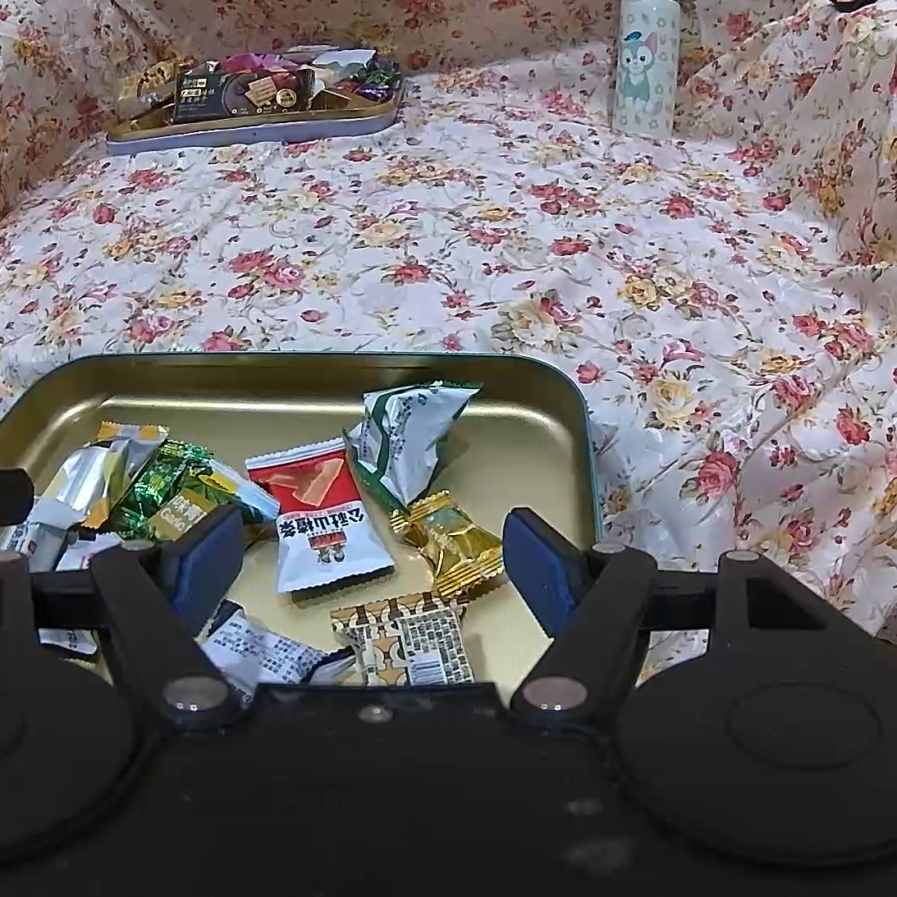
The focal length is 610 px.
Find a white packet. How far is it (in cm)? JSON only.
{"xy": [406, 420], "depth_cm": 27.0}
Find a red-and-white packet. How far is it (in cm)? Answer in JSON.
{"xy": [329, 542], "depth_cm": 25.2}
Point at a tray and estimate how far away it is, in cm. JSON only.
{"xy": [520, 446], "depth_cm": 29.2}
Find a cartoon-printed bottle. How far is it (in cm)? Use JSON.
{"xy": [648, 9], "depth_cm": 49.2}
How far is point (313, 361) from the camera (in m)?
0.32
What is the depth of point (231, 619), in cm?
21.6
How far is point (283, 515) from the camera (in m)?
0.26
